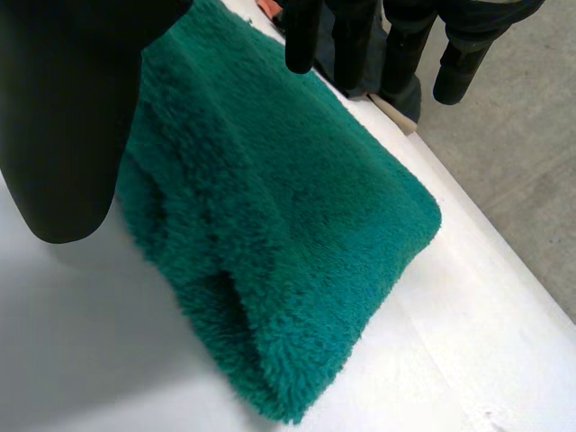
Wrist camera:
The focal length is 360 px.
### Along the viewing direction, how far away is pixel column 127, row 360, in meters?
0.106 meters.

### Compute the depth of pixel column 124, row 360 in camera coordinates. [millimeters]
106 millimeters.

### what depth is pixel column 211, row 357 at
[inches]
4.8 inches.

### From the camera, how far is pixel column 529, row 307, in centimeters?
42.4 centimeters.

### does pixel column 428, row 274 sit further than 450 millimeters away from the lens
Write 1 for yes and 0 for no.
0

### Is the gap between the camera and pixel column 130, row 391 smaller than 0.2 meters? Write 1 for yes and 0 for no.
1

